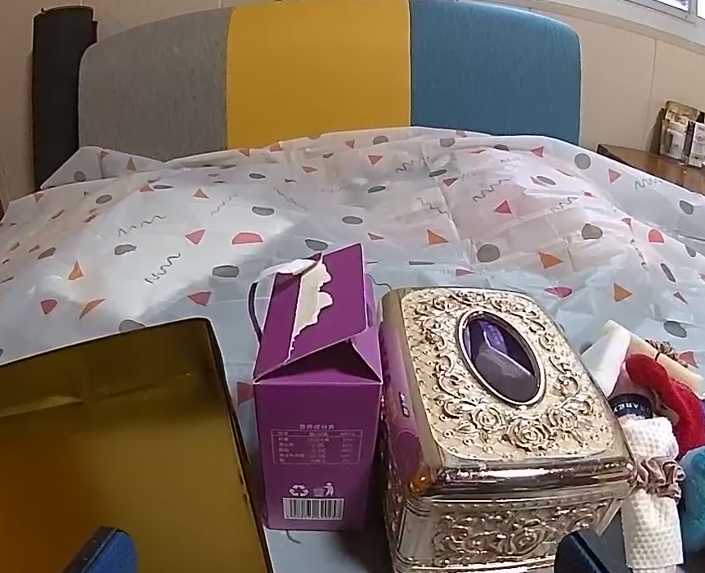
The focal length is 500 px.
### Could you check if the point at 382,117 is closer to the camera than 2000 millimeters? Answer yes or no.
yes

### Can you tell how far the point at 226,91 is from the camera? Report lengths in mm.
1001 millimeters

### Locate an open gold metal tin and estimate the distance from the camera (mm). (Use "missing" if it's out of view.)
71,507, 280 millimeters

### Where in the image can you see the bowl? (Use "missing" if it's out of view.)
missing

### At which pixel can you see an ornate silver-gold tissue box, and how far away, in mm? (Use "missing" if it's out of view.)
500,423, 223 millimeters

